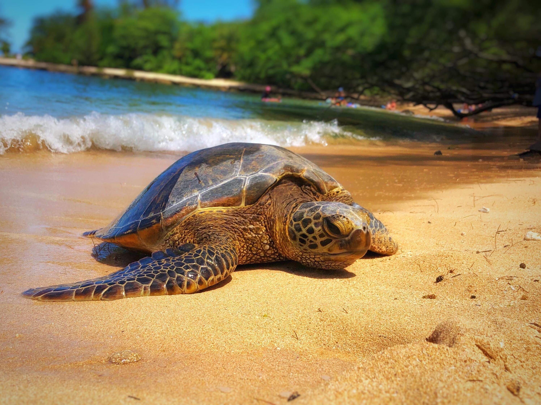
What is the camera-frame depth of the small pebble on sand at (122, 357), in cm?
154.3
